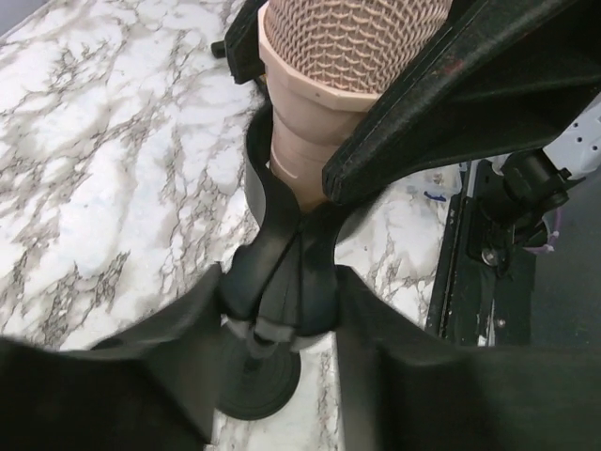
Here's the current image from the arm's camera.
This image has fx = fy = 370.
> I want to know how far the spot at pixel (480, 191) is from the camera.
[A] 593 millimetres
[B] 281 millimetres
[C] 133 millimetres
[A]
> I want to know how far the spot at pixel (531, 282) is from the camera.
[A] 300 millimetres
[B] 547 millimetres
[B]
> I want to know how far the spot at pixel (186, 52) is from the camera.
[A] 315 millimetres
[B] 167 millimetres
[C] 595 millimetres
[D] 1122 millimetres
[C]
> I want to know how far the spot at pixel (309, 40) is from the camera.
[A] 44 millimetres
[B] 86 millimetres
[B]
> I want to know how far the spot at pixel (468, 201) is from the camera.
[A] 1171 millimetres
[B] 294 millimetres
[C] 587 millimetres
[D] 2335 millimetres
[C]
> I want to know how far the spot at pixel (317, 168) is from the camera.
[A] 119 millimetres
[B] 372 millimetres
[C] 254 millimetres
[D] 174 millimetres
[A]
